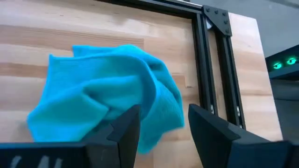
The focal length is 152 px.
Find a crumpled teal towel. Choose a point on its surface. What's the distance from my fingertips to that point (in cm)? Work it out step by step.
Where the fingertips would meet: at (164, 110), depth ≈ 10.9 cm
Crumpled teal towel: at (107, 102), depth ≈ 19.2 cm
Ahead = object depth - fingertip depth = 19.2 - 10.9 = 8.3 cm
Right of the fingertips ≈ -6.4 cm
Down from the fingertips ≈ 0.5 cm
Total distance = √(ahead² + right² + down²) = √(8.3² + (-6.4)² + 0.5²) = 10.5 cm
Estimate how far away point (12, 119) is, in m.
0.185
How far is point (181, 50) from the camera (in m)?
0.281
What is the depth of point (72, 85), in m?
0.198
